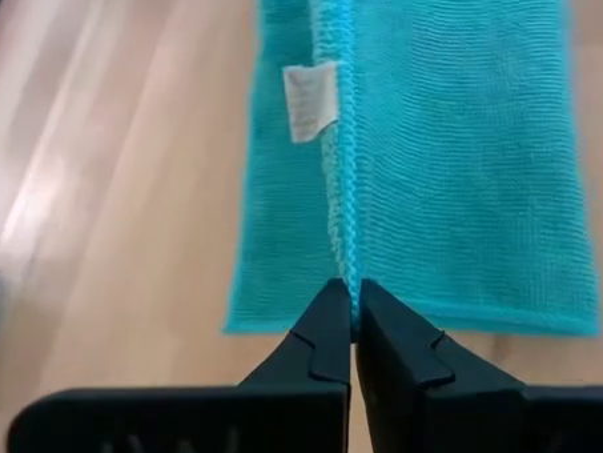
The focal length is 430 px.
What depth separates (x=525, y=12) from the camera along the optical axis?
0.183 meters

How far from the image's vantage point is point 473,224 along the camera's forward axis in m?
0.165

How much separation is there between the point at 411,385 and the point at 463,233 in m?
0.117

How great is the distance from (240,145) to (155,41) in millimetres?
121

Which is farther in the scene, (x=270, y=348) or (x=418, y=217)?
(x=270, y=348)

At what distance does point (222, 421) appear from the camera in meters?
0.035

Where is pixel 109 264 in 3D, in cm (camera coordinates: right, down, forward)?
(-11.3, 2.2, 25.5)

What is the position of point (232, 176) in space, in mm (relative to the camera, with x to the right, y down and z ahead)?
(-37, -27, 232)

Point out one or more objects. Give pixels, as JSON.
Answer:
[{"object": "white label", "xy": [310, 100]}]

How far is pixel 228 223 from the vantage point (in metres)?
0.224

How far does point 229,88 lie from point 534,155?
166 millimetres

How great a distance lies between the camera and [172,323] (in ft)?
0.731

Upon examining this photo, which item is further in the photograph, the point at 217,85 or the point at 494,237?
the point at 217,85

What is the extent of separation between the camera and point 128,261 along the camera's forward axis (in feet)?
0.815

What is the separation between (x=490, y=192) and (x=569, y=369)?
68 millimetres

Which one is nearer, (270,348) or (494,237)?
(494,237)

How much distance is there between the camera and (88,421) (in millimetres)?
35

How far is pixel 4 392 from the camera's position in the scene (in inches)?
10.42
